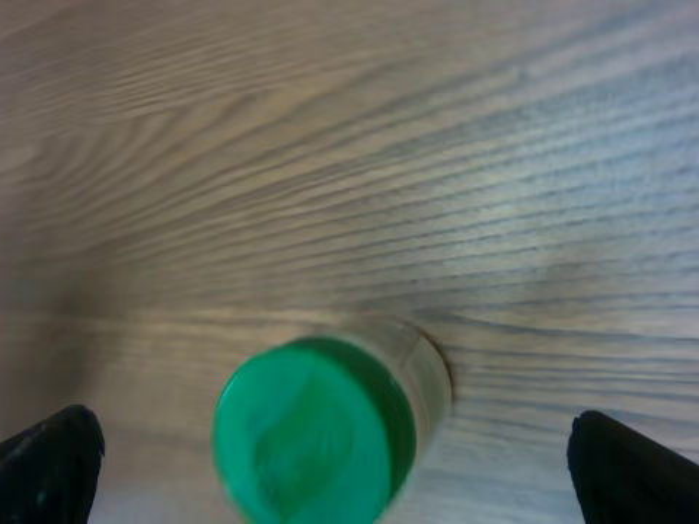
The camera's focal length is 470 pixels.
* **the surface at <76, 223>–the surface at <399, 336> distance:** 24.4 cm
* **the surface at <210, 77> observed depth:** 27.2 cm
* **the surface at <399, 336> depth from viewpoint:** 20.2 cm
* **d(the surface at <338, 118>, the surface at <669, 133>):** 14.3 cm
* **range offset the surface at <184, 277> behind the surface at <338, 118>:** 4.0 cm
